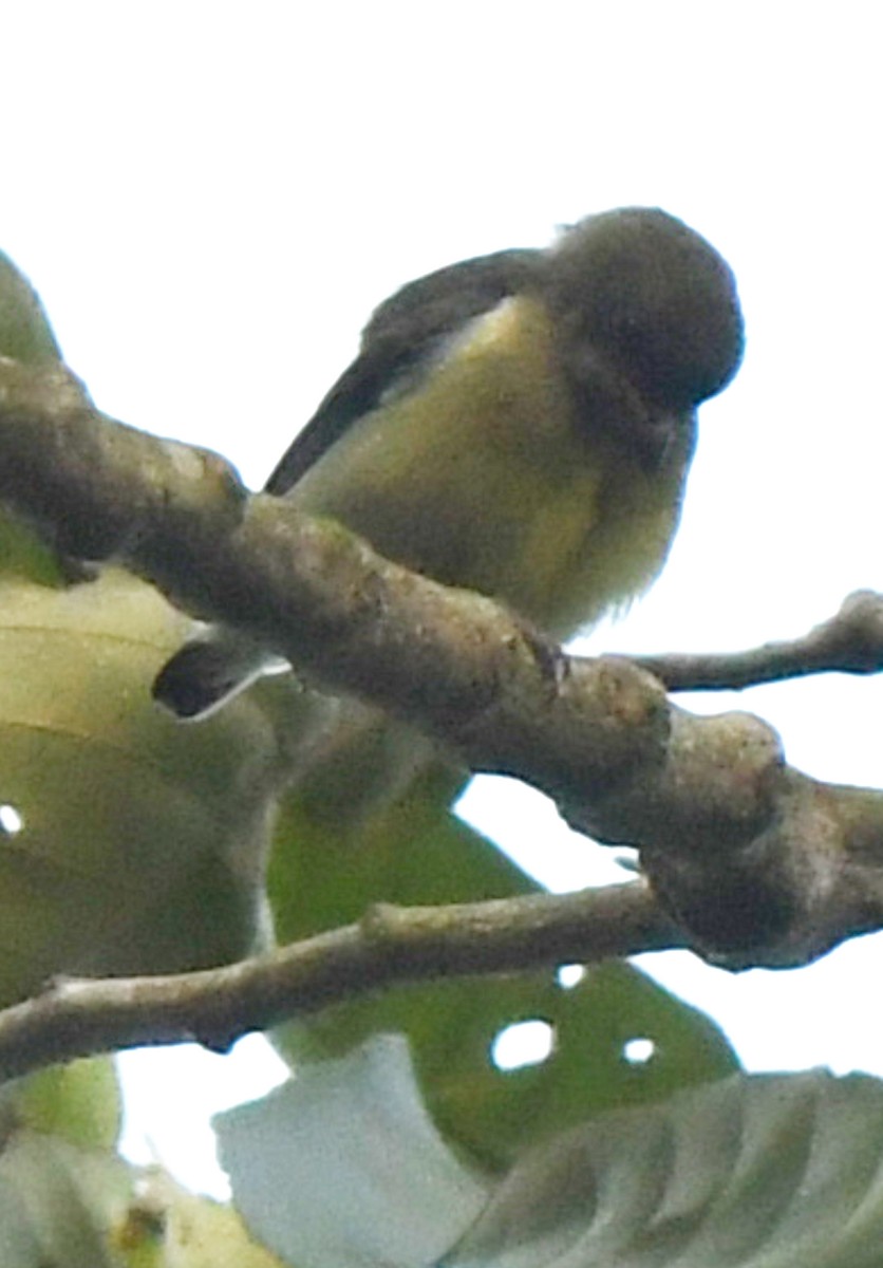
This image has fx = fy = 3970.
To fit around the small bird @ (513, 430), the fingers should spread 47 millimeters.
